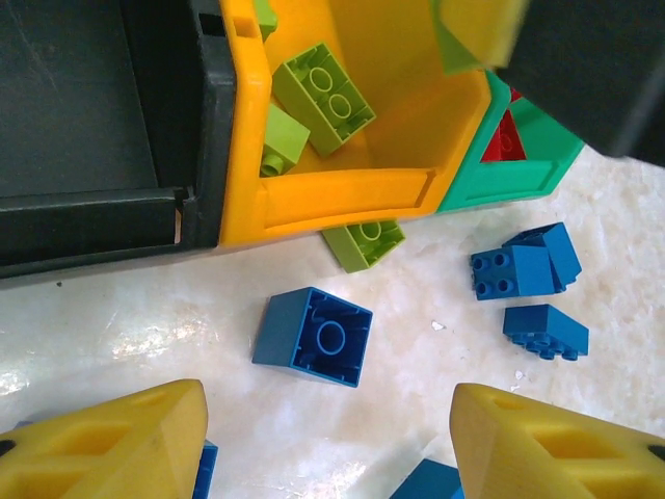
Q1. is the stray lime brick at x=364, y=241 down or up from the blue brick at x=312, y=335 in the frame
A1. Up.

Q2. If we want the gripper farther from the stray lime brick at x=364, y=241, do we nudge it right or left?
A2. Left.

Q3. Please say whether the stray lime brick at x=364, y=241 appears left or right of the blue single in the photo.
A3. Left.

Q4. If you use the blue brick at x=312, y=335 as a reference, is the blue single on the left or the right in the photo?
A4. Right.

